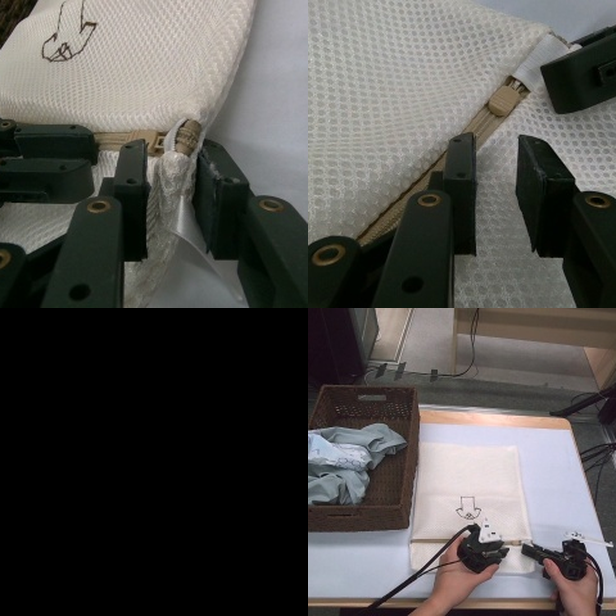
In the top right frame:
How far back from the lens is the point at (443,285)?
4.6 cm
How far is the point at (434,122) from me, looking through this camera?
10.3 cm
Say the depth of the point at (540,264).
8.9 cm
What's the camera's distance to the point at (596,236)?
5.5 cm
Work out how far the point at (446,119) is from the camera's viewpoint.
10.5 cm
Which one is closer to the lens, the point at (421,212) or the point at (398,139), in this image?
the point at (421,212)
